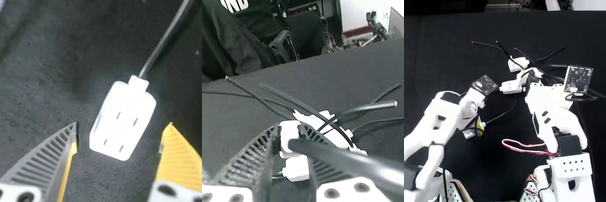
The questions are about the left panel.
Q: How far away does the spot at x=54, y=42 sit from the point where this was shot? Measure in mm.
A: That's 124 millimetres.
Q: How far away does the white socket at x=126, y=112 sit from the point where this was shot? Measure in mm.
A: That's 122 millimetres.
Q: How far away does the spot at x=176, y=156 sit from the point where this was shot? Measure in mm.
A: That's 96 millimetres.
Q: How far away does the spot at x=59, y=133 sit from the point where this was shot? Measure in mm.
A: That's 113 millimetres.
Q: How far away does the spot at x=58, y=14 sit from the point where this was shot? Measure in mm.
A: That's 119 millimetres.
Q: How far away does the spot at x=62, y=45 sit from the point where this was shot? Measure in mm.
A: That's 125 millimetres.
